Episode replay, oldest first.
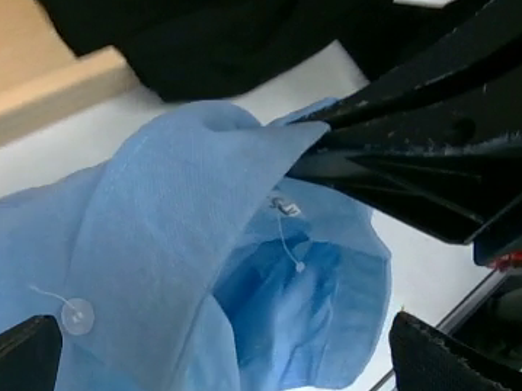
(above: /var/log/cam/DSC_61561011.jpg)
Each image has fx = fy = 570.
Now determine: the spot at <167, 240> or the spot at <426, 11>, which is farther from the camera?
spot at <426, 11>
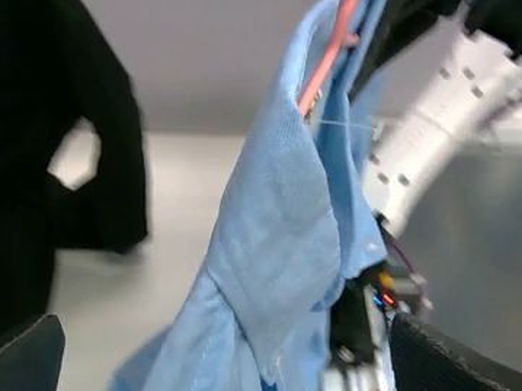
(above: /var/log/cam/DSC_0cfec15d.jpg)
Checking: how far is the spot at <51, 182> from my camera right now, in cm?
71.1
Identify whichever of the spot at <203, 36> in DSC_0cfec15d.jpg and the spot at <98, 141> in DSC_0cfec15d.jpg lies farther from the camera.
spot at <203, 36> in DSC_0cfec15d.jpg
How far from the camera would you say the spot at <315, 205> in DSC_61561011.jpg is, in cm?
23.3
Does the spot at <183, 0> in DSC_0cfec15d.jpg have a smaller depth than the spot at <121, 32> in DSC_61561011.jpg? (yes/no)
No
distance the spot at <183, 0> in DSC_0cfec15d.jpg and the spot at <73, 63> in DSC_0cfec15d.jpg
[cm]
34.3
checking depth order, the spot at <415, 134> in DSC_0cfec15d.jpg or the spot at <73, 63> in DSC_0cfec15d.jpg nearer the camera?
spot at <73, 63> in DSC_0cfec15d.jpg
